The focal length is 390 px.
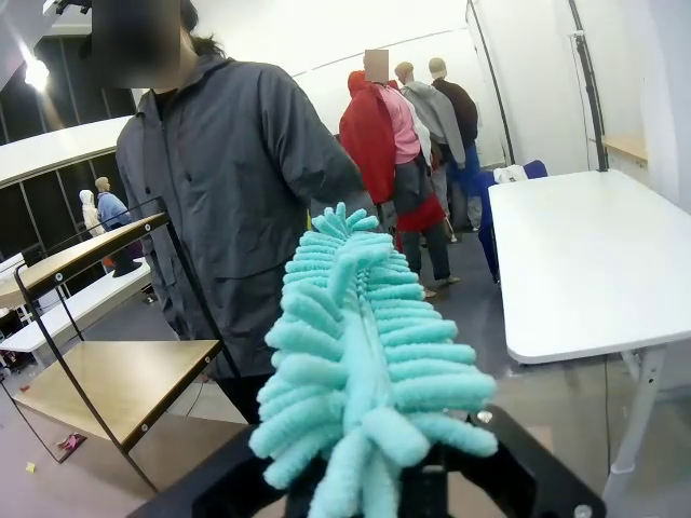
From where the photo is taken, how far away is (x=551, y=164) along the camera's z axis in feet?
10.469

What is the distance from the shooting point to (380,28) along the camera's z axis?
5.077 meters

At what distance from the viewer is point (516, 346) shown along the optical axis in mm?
560

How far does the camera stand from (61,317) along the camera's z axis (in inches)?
63.84

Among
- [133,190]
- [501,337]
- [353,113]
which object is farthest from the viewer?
[353,113]

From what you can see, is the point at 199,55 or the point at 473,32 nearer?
the point at 199,55

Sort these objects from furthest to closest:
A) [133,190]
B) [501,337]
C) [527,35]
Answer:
[527,35] > [501,337] > [133,190]

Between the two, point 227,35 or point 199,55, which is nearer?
point 199,55

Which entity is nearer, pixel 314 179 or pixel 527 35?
pixel 314 179

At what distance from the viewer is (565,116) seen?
2966 mm

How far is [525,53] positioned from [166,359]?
362.8cm

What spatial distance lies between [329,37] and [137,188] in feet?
18.899

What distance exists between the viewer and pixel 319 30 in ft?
17.309

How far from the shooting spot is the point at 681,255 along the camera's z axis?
60.9 centimetres

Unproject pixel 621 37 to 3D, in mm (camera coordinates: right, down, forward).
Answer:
(2291, -1933, 2214)

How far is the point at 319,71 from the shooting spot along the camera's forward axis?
5.785 m

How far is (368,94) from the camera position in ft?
6.949

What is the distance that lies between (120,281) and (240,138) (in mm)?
1866

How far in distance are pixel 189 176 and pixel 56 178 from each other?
289.37 inches

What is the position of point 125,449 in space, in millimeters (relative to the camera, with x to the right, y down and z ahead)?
(-225, 184, 323)

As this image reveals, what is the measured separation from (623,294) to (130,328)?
378.7 centimetres

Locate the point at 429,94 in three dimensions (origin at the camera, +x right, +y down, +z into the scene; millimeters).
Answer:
(675, -1421, 2891)

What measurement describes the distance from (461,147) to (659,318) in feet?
9.334
